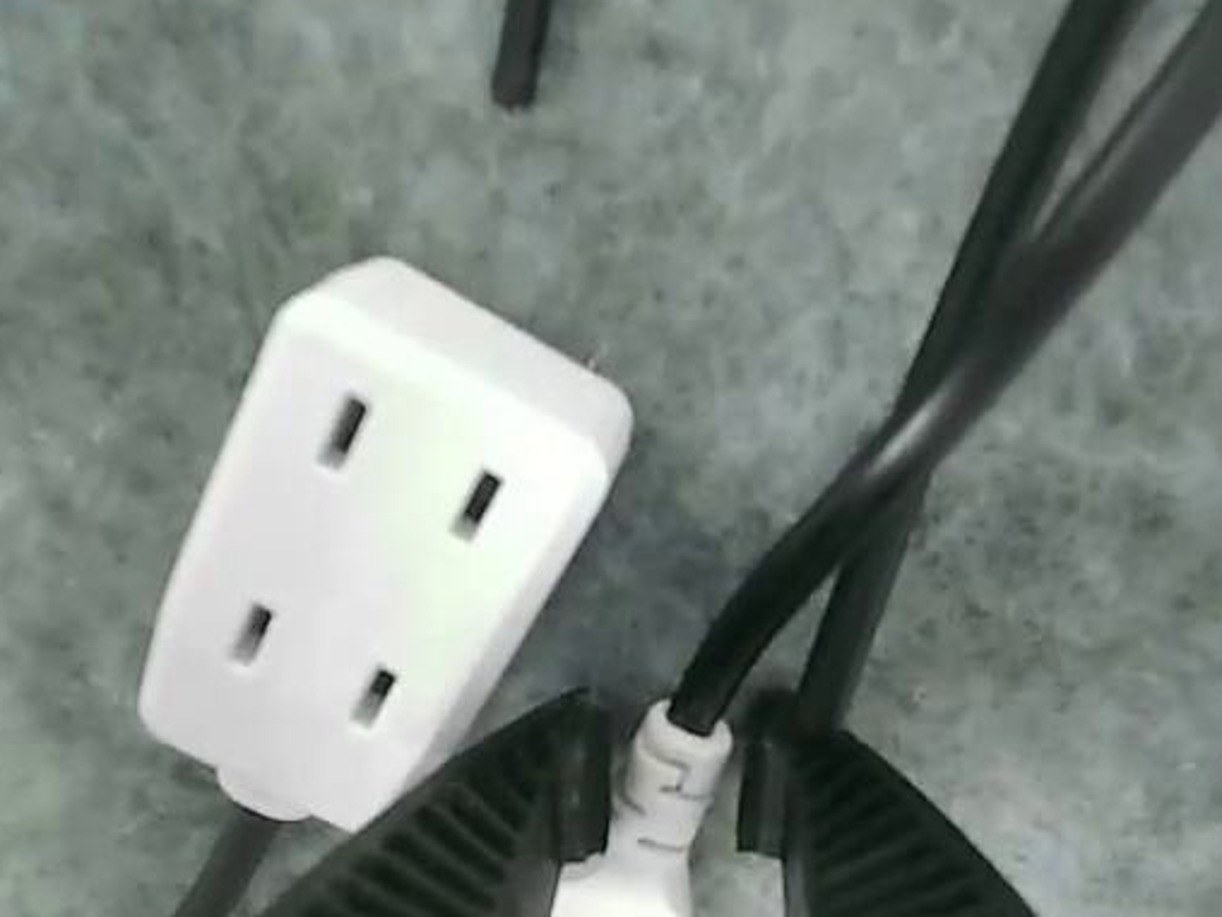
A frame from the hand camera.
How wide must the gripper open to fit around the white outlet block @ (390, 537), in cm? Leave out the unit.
2.9

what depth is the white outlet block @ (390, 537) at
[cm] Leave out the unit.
9.0

